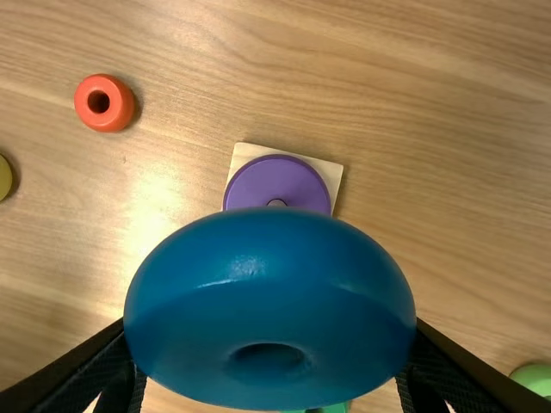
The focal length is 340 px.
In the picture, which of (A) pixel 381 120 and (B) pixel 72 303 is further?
(B) pixel 72 303

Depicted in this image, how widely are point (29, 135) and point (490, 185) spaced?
14.88 inches

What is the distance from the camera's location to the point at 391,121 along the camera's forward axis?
0.26 meters

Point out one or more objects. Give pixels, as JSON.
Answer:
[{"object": "dark blue ring", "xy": [266, 302]}, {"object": "light green ring", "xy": [534, 379]}, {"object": "purple ring", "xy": [277, 179]}]

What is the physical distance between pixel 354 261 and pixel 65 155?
0.28 m

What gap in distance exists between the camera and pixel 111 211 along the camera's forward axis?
279 mm

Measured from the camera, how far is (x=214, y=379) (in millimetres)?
86

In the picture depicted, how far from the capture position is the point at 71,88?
0.27m

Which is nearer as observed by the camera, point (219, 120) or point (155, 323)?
point (155, 323)

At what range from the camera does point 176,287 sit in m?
0.07

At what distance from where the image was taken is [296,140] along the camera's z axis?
267 mm

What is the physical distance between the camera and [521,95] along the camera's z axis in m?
0.26

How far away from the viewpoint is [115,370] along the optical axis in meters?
0.06

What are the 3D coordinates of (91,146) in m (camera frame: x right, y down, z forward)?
(-0.146, -0.050, 0.272)

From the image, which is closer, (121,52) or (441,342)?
(441,342)

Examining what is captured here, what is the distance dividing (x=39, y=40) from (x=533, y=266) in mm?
441

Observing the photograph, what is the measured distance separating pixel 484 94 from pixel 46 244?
379mm

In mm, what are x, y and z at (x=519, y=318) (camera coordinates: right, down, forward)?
(212, 94, 281)
